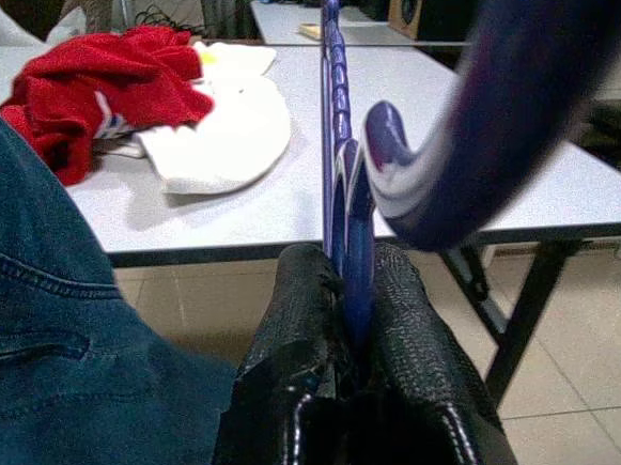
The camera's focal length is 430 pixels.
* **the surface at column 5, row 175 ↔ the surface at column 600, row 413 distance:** 122.6 centimetres
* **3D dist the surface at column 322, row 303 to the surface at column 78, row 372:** 23.8 centimetres
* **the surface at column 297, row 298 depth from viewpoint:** 6.8 centimetres
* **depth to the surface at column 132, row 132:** 40.6 centimetres
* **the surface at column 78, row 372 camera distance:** 25.0 centimetres
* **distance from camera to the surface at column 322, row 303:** 6.7 centimetres
